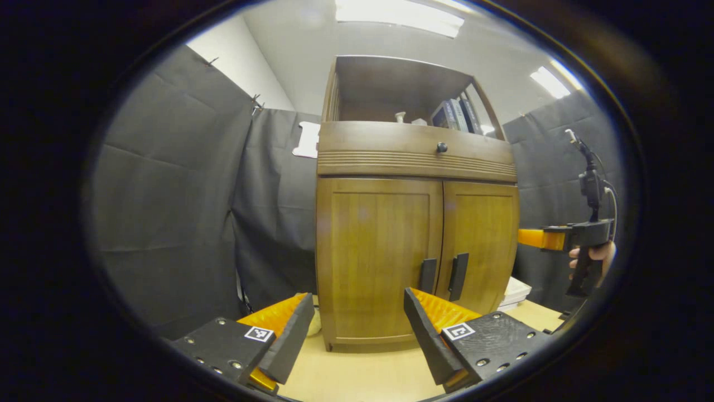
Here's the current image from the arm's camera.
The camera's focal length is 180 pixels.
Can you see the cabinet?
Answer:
yep
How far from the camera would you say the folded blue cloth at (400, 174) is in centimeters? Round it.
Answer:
I can't find the folded blue cloth in this picture.
